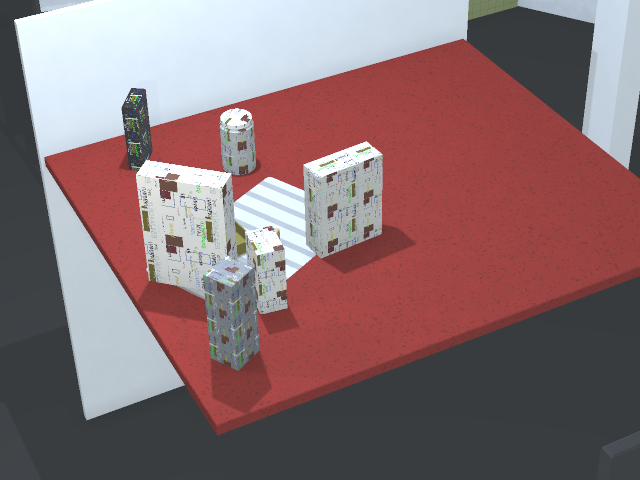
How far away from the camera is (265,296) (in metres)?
2.834

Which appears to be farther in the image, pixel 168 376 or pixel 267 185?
pixel 168 376

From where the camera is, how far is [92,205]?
319.1cm

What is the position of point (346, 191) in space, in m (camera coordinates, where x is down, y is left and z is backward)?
(-0.107, -0.058, -2.942)

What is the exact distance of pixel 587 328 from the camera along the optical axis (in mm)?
4199

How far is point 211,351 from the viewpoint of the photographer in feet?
8.988

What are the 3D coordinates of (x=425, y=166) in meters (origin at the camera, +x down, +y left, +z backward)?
(-0.181, -0.260, -3.294)

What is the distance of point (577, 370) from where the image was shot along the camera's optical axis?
4048 millimetres

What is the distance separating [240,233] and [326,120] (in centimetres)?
53.2

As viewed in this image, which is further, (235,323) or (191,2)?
(191,2)

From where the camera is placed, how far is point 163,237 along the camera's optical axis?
9.410 ft

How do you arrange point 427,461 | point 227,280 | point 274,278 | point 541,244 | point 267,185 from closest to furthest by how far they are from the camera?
point 227,280 < point 274,278 < point 541,244 < point 267,185 < point 427,461

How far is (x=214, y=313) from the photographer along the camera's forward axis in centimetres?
266.5

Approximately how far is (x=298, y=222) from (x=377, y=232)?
19.1 centimetres

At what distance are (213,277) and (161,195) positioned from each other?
11.00 inches

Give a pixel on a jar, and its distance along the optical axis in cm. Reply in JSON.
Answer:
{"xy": [237, 142], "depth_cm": 321.3}

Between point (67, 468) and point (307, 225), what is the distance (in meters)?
1.228

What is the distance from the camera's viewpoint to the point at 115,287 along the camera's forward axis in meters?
3.699
